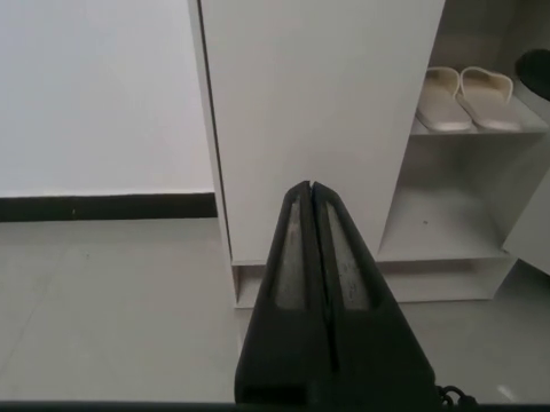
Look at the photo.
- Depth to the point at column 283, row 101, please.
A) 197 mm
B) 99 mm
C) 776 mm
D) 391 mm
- D) 391 mm
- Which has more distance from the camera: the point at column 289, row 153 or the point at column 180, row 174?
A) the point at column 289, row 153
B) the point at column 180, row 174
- B) the point at column 180, row 174
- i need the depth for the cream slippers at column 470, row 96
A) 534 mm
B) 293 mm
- A) 534 mm
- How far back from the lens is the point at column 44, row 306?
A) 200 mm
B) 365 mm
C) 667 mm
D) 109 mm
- C) 667 mm
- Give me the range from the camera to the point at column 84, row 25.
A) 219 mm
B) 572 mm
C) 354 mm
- B) 572 mm
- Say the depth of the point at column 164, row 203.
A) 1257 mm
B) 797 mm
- B) 797 mm
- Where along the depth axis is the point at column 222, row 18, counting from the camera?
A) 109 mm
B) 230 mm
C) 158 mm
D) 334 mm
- D) 334 mm
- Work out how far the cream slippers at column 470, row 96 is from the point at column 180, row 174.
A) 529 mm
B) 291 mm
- A) 529 mm
